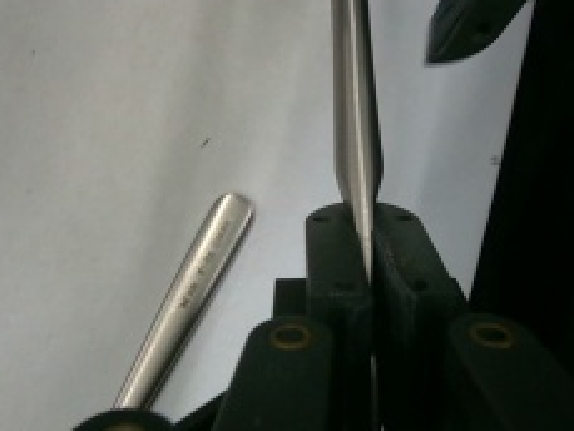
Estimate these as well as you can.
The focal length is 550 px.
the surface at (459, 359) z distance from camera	64 mm
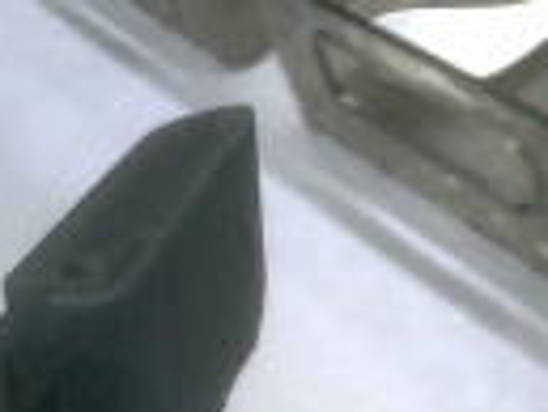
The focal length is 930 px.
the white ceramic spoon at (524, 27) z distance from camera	306 mm
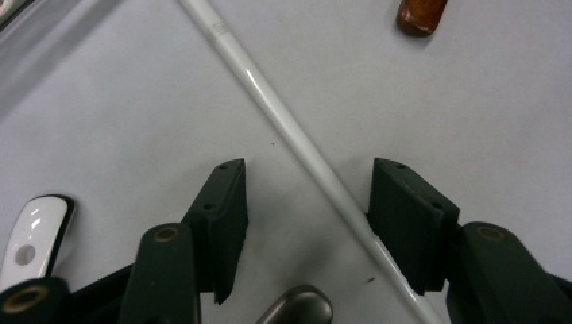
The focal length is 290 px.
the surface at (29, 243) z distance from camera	98 mm
